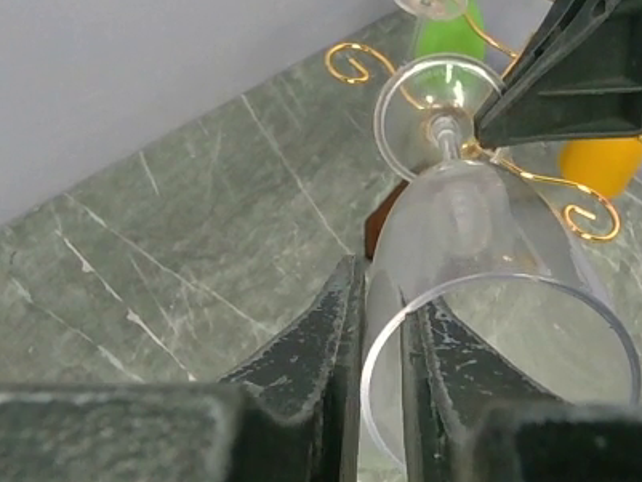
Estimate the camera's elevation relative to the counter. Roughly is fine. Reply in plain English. It's 59 cm up.
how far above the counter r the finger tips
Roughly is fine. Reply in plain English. I'd estimate 46 cm.
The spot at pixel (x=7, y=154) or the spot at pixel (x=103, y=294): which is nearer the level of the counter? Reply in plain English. It's the spot at pixel (x=103, y=294).
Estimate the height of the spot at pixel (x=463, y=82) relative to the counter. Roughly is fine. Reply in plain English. It's 39 cm up.
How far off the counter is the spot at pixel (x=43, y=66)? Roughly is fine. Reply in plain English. It's 16 cm up.
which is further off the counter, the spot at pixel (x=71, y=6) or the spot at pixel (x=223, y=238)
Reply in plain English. The spot at pixel (x=71, y=6) is higher.
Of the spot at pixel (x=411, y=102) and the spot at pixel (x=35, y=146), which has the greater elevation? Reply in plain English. The spot at pixel (x=411, y=102) is higher.
